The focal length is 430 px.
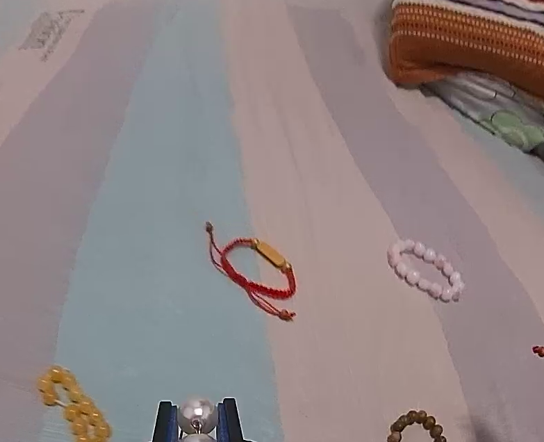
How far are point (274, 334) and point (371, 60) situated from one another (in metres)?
0.784

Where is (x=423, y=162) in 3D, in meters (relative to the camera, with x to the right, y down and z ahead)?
(0.217, -0.090, 0.586)

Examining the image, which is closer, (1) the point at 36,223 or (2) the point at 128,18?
(1) the point at 36,223

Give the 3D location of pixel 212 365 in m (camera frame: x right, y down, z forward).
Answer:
(-0.038, 0.094, 0.264)

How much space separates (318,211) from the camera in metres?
0.430

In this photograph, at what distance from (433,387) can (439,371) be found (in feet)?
0.058

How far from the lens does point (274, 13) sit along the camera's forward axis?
0.984 m

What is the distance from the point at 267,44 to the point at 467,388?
0.749 metres

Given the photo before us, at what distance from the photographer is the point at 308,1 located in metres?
1.076

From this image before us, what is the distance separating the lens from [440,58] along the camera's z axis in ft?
2.541

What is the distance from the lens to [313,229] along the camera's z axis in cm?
40.3

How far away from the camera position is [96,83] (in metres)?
0.611

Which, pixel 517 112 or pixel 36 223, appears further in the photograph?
pixel 517 112

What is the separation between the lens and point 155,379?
0.248 meters

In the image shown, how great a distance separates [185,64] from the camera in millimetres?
698

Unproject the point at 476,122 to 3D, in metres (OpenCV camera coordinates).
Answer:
(0.430, -0.223, 0.815)

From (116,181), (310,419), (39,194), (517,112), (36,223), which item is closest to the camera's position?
(310,419)

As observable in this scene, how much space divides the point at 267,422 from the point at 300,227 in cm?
20.0

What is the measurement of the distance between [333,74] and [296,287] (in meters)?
0.578

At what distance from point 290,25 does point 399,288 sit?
0.782 meters

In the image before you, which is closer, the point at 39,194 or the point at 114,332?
the point at 114,332

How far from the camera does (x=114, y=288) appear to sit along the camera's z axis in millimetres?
301

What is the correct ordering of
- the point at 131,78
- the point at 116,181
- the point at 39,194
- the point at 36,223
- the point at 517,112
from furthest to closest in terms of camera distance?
the point at 517,112, the point at 131,78, the point at 116,181, the point at 39,194, the point at 36,223
